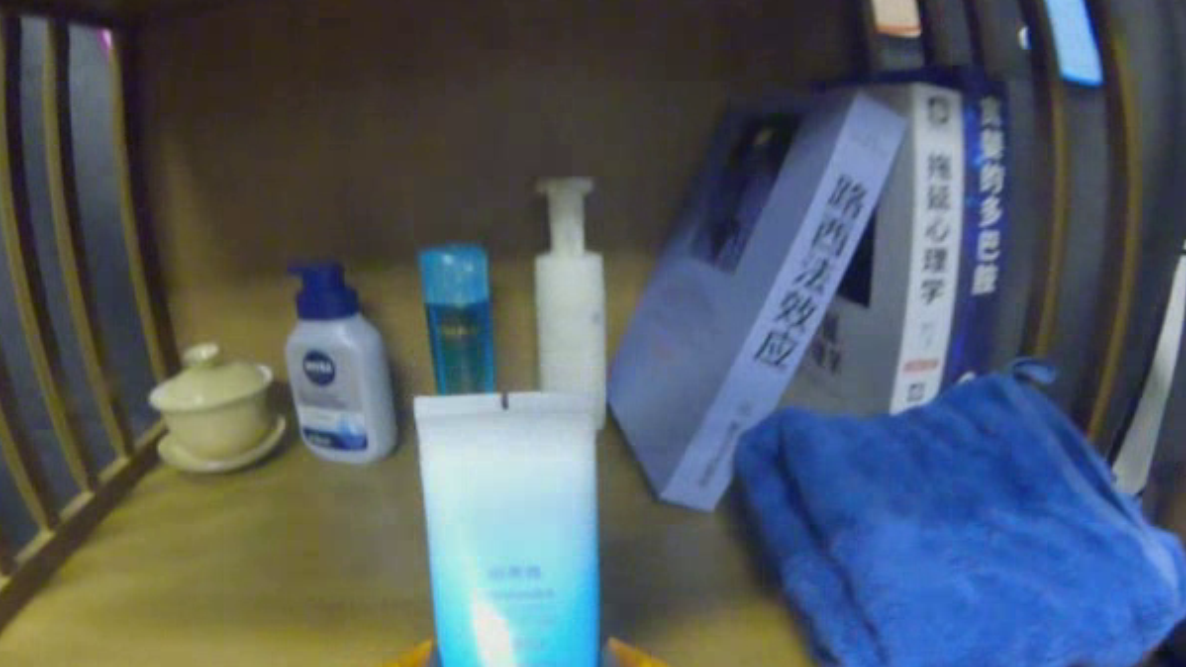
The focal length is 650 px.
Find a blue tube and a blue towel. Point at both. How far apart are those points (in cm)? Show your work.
Blue tube: at (503, 444), depth ≈ 13.2 cm
Blue towel: at (988, 576), depth ≈ 17.2 cm
Offset in the image plane ≈ 17.1 cm
Depth offset = 17.2 − 13.2 = 4.0 cm
Total distance = √(offset in the image plane² + depth offset²) = √(17.1² + 4.0²) = 17.6 cm
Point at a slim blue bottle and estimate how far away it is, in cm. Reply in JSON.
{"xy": [452, 266], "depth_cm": 35.3}
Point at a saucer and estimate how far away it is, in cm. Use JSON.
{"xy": [169, 448], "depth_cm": 38.0}
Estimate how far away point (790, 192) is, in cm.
28.2
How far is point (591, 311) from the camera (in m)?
0.391
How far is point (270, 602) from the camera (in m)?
0.269
